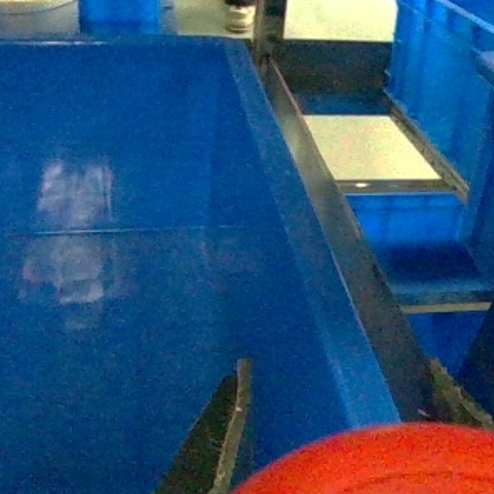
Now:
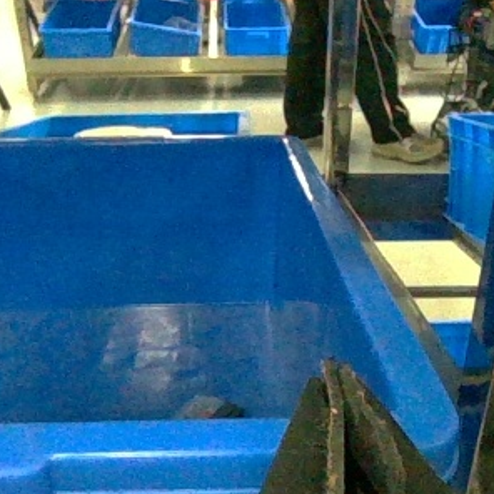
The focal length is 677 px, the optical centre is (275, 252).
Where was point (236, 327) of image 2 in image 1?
[168, 266]
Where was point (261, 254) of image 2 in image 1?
[194, 176]
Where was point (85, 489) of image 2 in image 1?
out of view
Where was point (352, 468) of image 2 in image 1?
on the gripper
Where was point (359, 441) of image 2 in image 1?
on the gripper
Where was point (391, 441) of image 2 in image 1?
on the gripper
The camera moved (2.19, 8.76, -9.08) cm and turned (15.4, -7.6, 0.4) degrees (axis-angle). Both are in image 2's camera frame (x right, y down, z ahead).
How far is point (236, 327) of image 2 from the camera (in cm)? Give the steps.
In image 1: (168, 266)
Lens distortion: small
With the camera's turn undone = (168, 266) rotated by (-15.4, 7.6, -0.4) degrees = (257, 453)
Shift in y = 453 - 327 = 126 px
Pixels from centre = 453 - 252 = 201 px
Depth = (focal length * move down - pixels from centre * move ahead) / shift = (677 * 8.76 - 201 * (-9.08)) / 126 = (5930.52 - (-1825.08)) / 126 = 7755.6 / 126 = 61.6 cm
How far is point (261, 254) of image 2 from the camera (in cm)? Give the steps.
In image 1: (194, 176)
Lens distortion: small
With the camera's turn undone = (194, 176) rotated by (-15.4, 7.6, -0.4) degrees = (285, 360)
Shift in y = 360 - 254 = 106 px
Pixels from centre = 360 - 252 = 108 px
Depth = (focal length * move down - pixels from centre * move ahead) / shift = (677 * 8.76 - 108 * (-9.08)) / 106 = (5930.52 - (-980.64)) / 106 = 6911.16 / 106 = 65.2 cm
